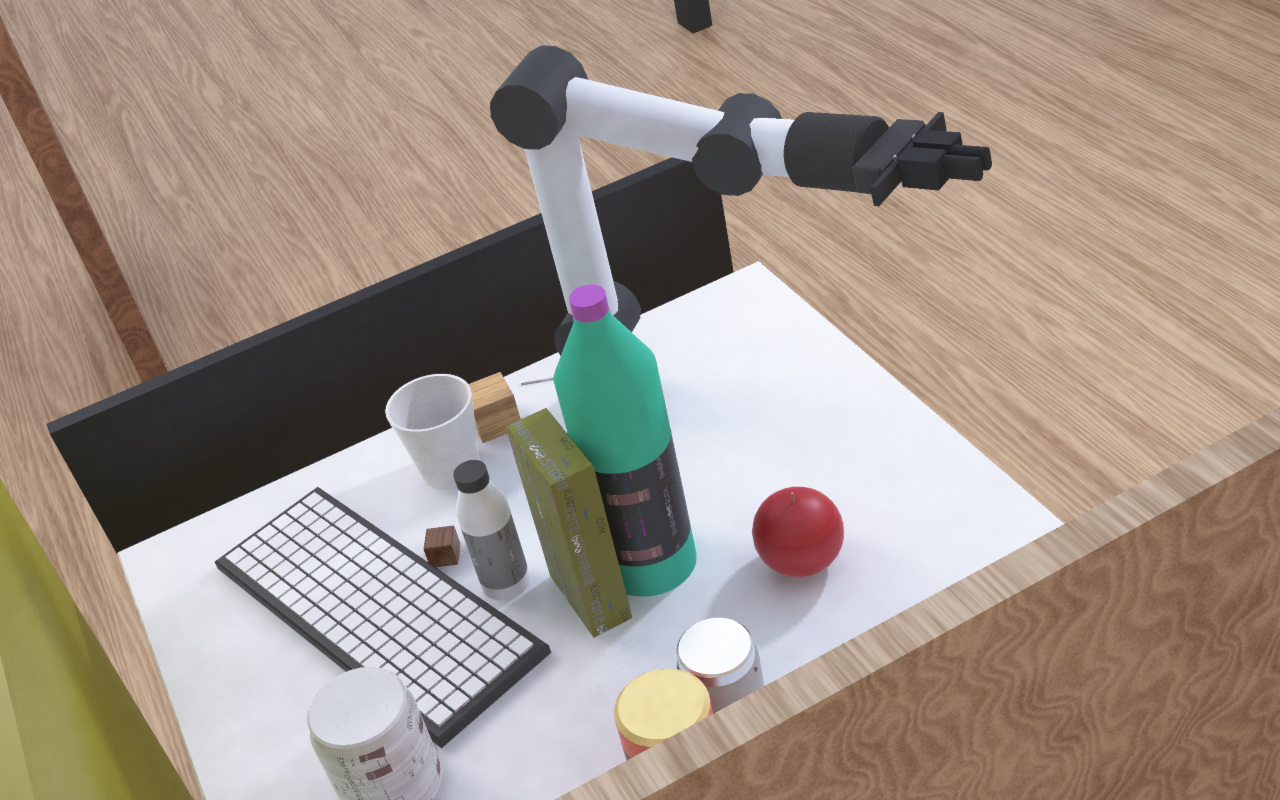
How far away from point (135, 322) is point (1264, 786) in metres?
2.21

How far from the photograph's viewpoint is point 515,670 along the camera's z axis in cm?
132.3

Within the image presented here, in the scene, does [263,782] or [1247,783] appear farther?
[263,782]

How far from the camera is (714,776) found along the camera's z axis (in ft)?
2.00

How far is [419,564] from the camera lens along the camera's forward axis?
1445mm

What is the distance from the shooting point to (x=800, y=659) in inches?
51.04

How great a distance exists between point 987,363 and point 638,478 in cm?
135.1

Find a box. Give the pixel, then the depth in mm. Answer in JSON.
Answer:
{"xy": [570, 520], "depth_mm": 1265}

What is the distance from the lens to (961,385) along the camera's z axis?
247.4 cm

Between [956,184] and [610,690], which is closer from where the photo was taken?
[610,690]

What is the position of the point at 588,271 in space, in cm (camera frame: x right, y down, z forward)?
(-5.0, -12.5, 146.8)

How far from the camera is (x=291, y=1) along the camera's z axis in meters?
4.14

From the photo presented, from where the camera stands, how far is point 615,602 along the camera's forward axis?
1.34 metres

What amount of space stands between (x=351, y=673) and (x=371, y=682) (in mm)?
22

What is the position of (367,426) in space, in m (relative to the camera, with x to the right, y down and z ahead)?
(-0.313, 0.030, 1.737)

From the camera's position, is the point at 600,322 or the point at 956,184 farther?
the point at 956,184

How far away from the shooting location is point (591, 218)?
1443 millimetres

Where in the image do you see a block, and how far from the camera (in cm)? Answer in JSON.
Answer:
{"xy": [493, 407], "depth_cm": 156.6}

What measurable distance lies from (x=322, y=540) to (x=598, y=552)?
1.111 feet
